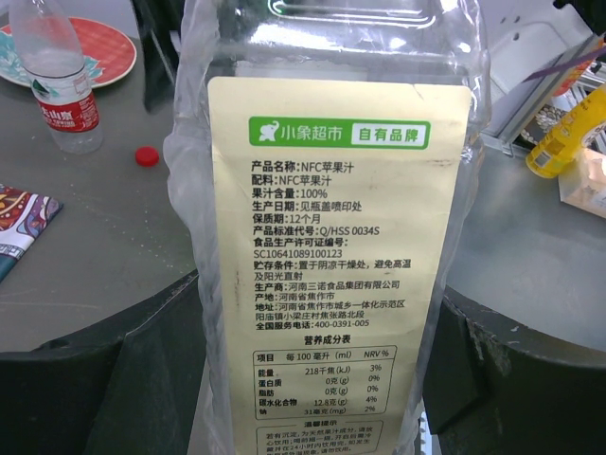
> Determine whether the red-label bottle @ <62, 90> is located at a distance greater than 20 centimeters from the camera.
yes
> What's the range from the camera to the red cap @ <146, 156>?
53.5 centimeters
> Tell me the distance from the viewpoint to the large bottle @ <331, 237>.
8.0 centimeters
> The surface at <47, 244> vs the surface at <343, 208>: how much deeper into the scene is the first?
35.9 centimeters
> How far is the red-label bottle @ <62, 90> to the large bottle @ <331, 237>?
49.6 centimeters
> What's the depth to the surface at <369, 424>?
10.4 centimeters
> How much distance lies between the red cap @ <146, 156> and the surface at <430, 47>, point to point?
53.3 centimeters
